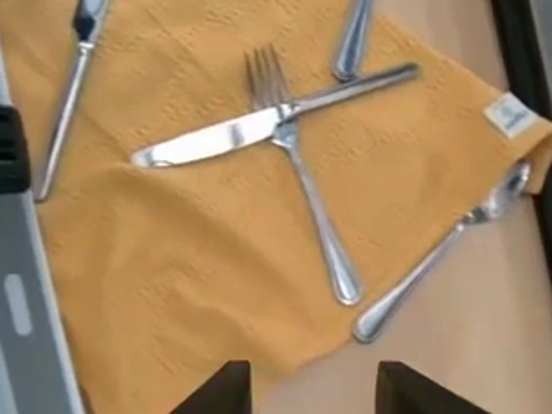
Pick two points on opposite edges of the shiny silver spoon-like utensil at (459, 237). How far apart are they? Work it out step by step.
Actual size ≈ 18.1 cm
Opposite edges: (356, 338), (531, 168)
Size in the image = √((531 − 356)² + (338 − 168)²) = 244 px
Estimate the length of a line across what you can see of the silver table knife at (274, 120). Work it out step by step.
Actual size ≈ 21.6 cm
Opposite edges: (141, 165), (417, 73)
Size in the image = √((417 − 141)² + (165 − 73)²) = 291 px
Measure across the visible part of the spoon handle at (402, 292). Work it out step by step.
Actual size ≈ 12.0 cm
Opposite edges: (356, 338), (467, 228)
Size in the image = √((467 − 356)² + (338 − 228)²) = 156 px
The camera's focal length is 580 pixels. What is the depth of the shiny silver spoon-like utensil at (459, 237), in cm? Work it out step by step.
Distance from the camera = focal length × actual size ÷ size in the image = 580 × 18.1 ÷ 244 = 43.0 cm
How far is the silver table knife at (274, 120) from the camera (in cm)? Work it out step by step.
Distance from the camera = focal length × actual size ÷ size in the image = 580 × 21.6 ÷ 291 = 43.1 cm
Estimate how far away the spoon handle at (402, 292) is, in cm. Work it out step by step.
Distance from the camera = focal length × actual size ÷ size in the image = 580 × 12.0 ÷ 156 = 44.6 cm
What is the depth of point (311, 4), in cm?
43.0
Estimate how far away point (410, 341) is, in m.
0.43
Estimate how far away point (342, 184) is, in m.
0.43
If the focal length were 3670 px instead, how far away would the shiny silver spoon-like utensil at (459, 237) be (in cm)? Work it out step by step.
Distance from the camera = focal length × actual size ÷ size in the image = 3670 × 18.1 ÷ 244 = 272.2 cm
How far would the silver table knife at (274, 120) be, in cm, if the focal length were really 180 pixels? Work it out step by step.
Distance from the camera = focal length × actual size ÷ size in the image = 180 × 21.6 ÷ 291 = 13.4 cm
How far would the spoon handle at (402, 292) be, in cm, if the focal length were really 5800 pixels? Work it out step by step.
Distance from the camera = focal length × actual size ÷ size in the image = 5800 × 12.0 ÷ 156 = 446.2 cm
